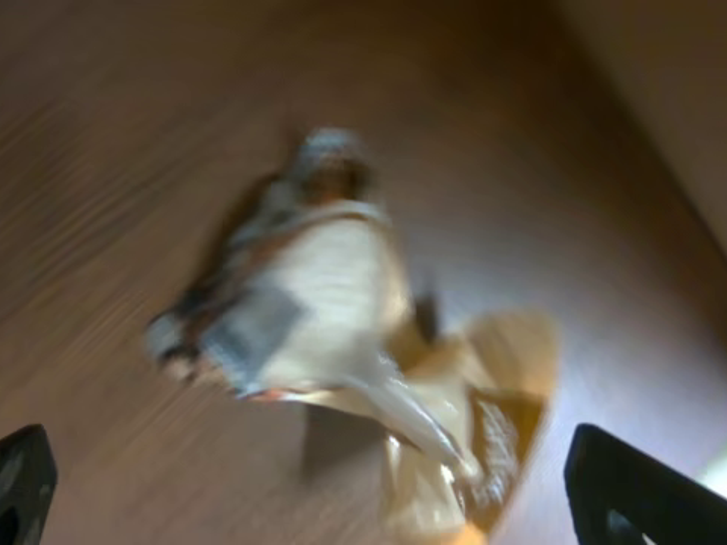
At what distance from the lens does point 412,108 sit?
0.887 ft

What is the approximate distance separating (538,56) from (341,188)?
5.97 inches

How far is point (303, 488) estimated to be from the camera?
273 millimetres

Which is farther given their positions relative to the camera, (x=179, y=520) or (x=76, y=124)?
(x=179, y=520)

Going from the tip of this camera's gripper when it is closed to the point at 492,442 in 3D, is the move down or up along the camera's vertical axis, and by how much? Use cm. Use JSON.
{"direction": "down", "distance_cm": 4.2}

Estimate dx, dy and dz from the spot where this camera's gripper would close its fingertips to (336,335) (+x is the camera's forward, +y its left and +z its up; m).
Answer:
(0.130, 0.003, 0.006)

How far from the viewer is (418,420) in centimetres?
21.8

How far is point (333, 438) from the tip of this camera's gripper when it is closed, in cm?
19.1

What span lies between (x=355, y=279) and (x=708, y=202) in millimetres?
246

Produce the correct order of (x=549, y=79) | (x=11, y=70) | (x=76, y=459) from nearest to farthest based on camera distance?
(x=11, y=70)
(x=76, y=459)
(x=549, y=79)

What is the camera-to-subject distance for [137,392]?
23.9cm

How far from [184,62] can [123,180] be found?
6.5 centimetres

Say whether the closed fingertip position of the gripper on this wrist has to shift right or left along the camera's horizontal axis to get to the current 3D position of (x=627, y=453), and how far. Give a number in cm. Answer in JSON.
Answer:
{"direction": "right", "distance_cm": 5.2}

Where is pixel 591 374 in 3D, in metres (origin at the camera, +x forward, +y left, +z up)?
(0.329, -0.145, -0.065)

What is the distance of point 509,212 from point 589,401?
13.7 cm

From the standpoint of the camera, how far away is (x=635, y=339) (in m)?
0.337

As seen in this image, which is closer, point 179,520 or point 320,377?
point 320,377

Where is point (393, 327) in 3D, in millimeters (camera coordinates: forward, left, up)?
(260, -15, -29)

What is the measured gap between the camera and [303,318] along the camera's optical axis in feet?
0.704

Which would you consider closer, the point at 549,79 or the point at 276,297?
the point at 276,297

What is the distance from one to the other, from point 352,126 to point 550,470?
249mm

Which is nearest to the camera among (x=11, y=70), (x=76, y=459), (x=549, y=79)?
(x=11, y=70)

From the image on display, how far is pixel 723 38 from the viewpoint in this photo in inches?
9.46

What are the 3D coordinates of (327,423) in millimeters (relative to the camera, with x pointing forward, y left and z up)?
(274, 20, -84)

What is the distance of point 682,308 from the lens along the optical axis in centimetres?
34.7

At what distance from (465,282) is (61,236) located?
21.6cm

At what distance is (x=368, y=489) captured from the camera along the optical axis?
287 millimetres
